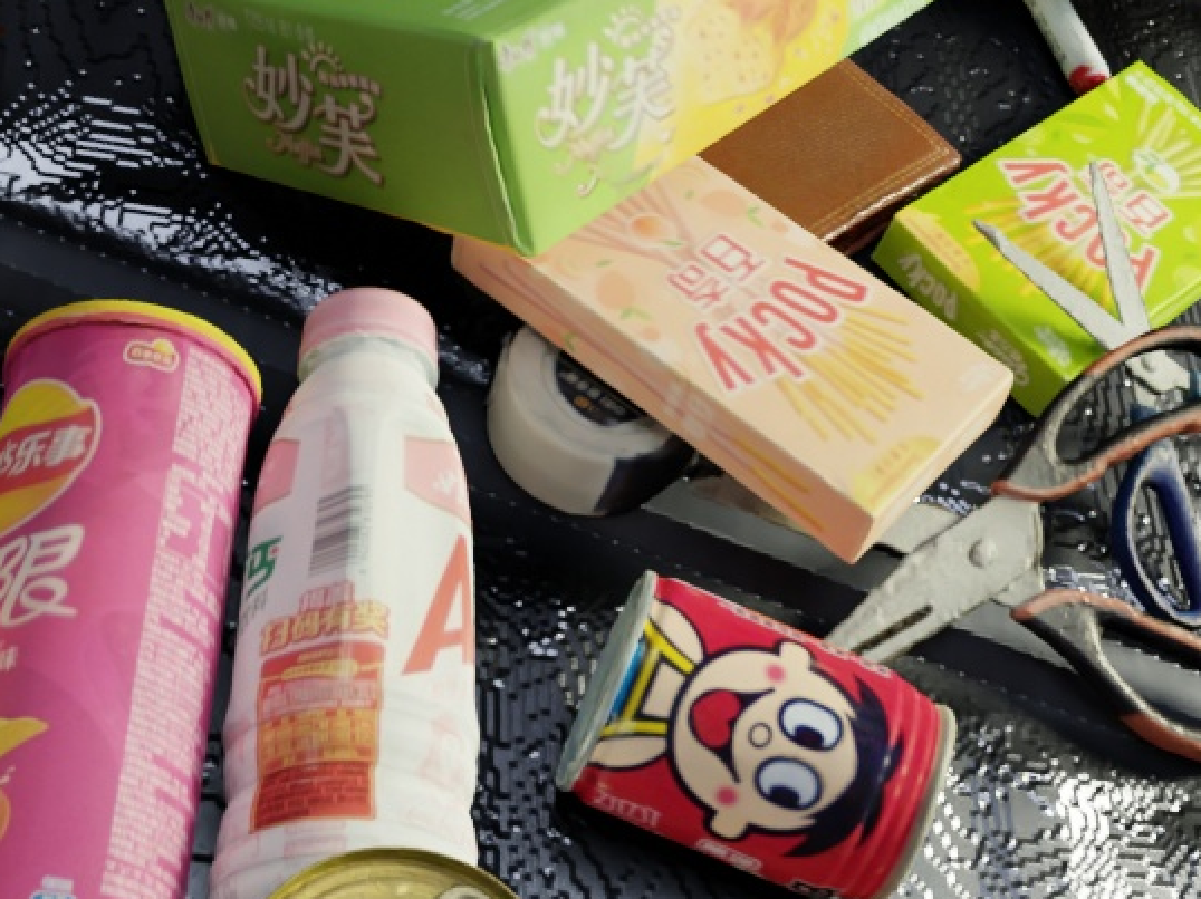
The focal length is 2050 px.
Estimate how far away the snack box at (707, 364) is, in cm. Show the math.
Endpoints: (457, 237), (870, 547)
Actual span ≈ 15.8 cm
Apparent span = √((870 - 457)² + (547 - 237)²) = 516 px
Distance = focal length · actual span / apparent span = 2050 · 15.8 / 516 = 62.8 cm
